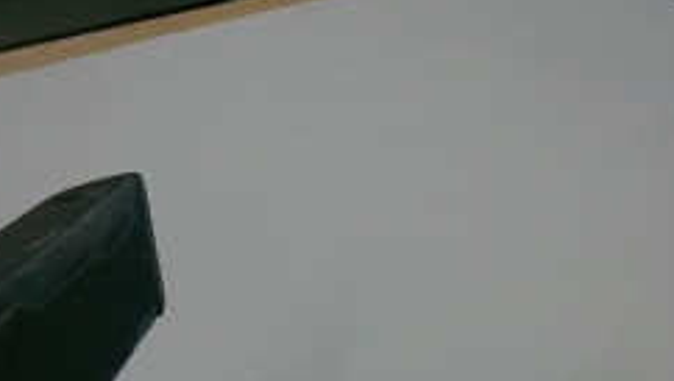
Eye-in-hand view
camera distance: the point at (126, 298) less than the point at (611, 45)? yes
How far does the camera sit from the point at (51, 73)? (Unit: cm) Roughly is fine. I'd estimate 42 cm.
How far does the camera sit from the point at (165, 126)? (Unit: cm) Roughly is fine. Around 35 cm.
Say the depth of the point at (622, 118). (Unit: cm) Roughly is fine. Its depth is about 35 cm.
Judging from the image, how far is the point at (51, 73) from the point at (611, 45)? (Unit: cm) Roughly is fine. That's roughly 40 cm.
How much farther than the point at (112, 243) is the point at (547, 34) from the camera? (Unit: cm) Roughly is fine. Around 39 cm deeper.
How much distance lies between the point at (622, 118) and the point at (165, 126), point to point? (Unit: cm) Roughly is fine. It's about 27 cm.
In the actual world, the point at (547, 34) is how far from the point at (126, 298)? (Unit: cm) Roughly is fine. About 45 cm apart.
